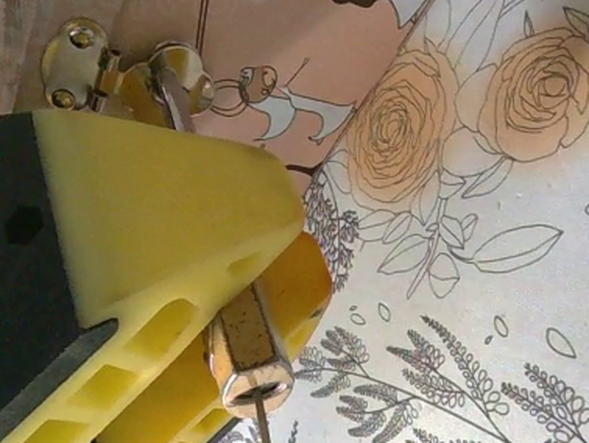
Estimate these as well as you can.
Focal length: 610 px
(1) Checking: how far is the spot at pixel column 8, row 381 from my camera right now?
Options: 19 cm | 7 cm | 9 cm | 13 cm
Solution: 7 cm
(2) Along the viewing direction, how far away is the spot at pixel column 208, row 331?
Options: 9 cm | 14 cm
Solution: 9 cm
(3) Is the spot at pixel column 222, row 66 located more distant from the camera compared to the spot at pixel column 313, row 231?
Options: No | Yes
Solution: No
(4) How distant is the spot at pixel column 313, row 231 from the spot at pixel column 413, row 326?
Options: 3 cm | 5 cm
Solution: 5 cm
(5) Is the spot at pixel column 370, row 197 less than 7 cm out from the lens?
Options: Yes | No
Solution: No
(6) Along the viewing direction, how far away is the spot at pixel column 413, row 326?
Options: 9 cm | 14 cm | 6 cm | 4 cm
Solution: 14 cm
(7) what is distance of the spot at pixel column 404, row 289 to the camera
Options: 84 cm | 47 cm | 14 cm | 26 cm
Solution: 14 cm
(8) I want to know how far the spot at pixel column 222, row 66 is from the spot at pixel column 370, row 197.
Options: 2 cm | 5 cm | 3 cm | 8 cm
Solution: 5 cm
